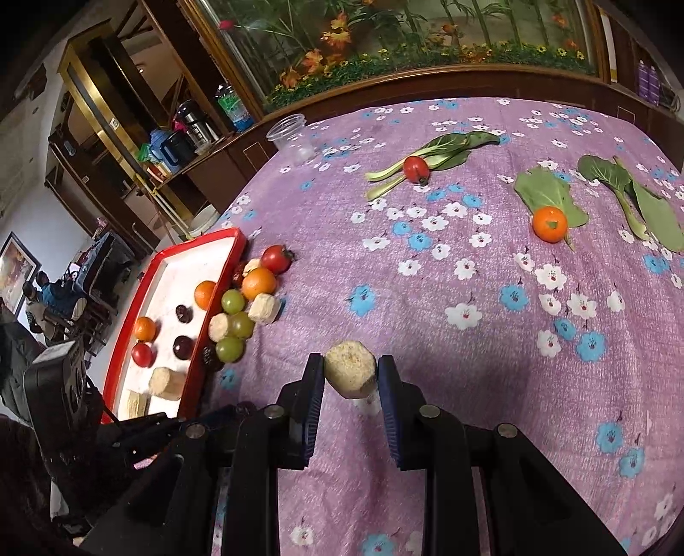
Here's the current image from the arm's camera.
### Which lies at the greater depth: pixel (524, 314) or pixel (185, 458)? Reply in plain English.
Probably pixel (524, 314).

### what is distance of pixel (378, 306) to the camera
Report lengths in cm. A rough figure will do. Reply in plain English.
It's about 21 cm away.

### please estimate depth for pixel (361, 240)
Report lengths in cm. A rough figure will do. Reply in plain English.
26 cm, roughly.

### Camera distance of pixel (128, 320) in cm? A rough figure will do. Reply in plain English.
Looks like 30 cm.

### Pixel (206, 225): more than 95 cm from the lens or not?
yes

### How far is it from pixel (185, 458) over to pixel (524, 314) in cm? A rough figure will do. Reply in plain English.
I get 20 cm.

